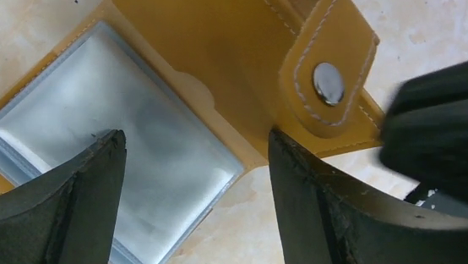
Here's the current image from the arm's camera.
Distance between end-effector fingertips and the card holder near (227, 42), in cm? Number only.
4.6
